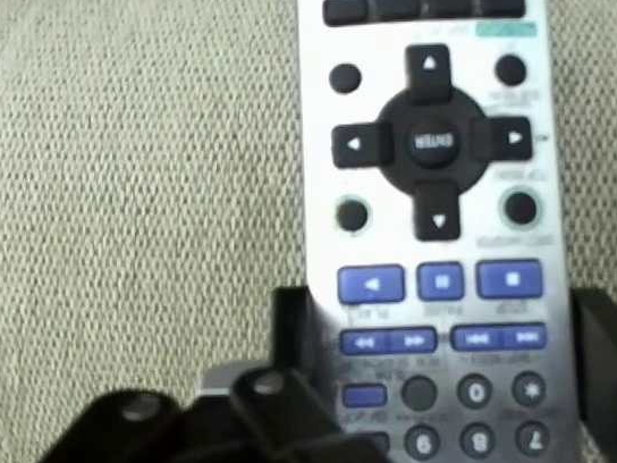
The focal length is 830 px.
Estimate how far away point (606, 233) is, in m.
0.247
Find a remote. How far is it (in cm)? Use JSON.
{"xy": [428, 128], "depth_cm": 17.0}
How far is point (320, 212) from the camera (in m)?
0.170
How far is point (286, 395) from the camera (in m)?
0.121
